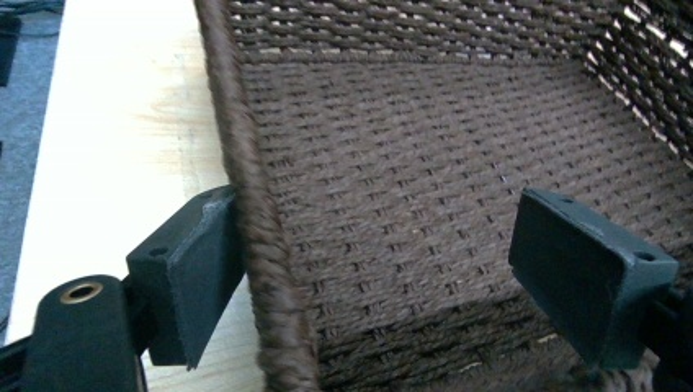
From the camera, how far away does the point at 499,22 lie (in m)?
0.31

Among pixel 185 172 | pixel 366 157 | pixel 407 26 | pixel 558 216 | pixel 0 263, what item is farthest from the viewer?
pixel 0 263

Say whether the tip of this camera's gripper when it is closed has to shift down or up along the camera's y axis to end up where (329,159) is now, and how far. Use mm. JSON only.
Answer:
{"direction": "up", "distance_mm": 33}

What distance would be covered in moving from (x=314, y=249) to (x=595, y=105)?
31.5 cm

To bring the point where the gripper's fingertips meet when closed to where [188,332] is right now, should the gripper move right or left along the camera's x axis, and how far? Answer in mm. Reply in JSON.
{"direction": "left", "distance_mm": 41}

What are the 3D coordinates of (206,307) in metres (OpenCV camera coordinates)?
(-0.031, 0.025, 0.078)

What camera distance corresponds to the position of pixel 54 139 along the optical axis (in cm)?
21.6

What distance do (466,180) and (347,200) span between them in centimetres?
9.2

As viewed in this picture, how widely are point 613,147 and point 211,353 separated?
351 mm

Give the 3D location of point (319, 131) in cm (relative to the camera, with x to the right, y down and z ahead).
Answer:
(-1.9, -4.6, 25.2)

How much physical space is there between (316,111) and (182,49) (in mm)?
125

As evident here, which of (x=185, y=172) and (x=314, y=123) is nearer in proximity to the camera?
(x=185, y=172)

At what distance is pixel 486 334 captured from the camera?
7.71 inches

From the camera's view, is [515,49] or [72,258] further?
[515,49]

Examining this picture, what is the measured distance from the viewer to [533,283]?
0.09 meters

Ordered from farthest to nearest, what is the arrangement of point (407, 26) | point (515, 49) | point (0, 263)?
point (0, 263) → point (515, 49) → point (407, 26)

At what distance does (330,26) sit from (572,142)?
0.740ft

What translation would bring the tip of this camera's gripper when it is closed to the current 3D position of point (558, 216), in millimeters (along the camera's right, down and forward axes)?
(40, -3, -31)

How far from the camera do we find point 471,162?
0.27 m

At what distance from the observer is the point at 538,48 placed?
0.35 meters

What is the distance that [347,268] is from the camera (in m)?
0.20

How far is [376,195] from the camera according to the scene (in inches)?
9.16

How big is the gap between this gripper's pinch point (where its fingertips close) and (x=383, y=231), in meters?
0.11

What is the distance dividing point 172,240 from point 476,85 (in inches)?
12.32

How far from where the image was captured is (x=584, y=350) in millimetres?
75

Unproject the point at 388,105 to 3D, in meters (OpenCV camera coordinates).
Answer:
(0.033, -0.073, 0.282)

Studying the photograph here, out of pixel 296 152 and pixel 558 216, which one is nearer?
pixel 558 216
